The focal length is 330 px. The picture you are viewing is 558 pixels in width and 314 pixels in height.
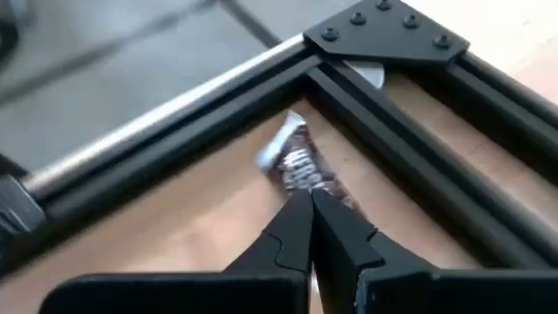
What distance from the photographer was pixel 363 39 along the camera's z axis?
17.1 centimetres

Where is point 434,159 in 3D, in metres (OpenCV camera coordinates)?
(0.066, 0.001, 0.140)

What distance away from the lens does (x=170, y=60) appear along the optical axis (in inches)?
56.82

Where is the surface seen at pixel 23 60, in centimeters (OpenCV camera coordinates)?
(-115.3, -43.7, 148.1)

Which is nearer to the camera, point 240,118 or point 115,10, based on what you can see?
point 240,118

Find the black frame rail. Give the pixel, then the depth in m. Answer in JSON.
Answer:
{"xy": [398, 146], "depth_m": 0.143}

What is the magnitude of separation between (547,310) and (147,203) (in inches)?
5.81

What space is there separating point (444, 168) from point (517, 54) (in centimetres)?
10.0

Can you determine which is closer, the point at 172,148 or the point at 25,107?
the point at 172,148

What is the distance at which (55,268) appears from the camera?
14.0 cm

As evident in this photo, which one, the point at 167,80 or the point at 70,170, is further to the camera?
the point at 167,80

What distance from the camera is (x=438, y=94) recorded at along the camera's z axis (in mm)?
176

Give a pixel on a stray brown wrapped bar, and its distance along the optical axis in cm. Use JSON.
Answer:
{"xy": [297, 166], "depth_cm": 13.9}

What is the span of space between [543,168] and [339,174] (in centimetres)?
9.3

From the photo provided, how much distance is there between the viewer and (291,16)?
1.57 metres

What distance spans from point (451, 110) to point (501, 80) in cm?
2.6

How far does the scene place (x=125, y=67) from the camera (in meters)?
1.43

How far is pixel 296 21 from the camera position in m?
1.55

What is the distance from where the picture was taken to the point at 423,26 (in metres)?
0.18
